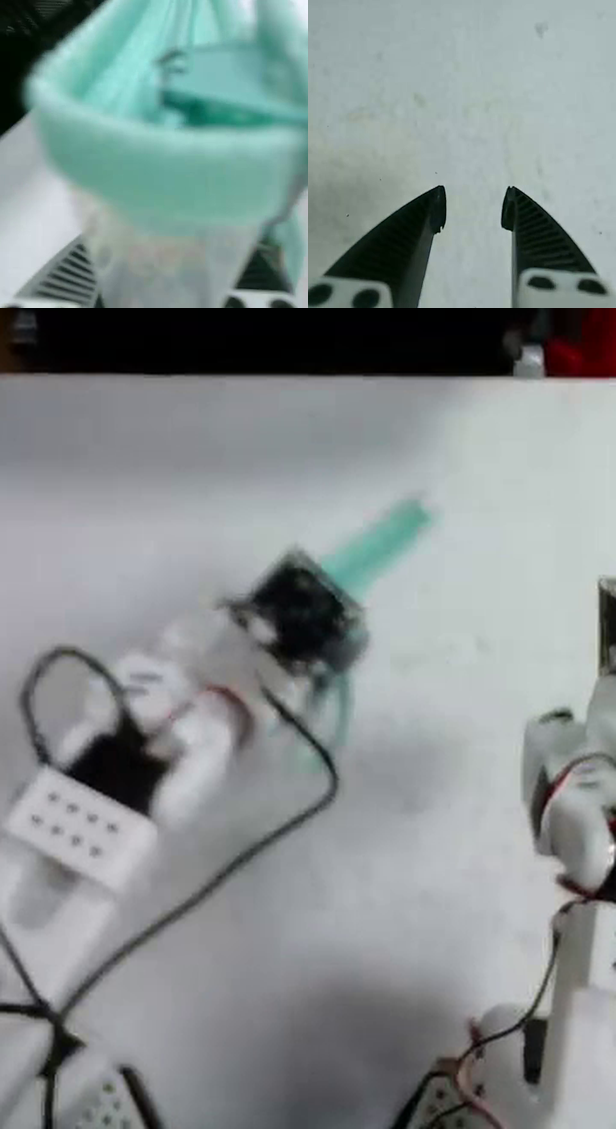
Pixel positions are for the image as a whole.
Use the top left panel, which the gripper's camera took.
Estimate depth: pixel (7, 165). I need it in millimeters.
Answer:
Looks like 340 millimeters.
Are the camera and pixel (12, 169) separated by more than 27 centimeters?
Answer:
Yes
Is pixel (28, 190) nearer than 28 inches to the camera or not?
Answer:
Yes
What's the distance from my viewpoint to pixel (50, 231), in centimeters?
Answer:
It's 27.8 centimeters away.
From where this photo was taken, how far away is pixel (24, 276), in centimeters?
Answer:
26.3 centimeters, roughly.
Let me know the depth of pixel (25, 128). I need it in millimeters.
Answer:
Estimated at 360 millimeters.
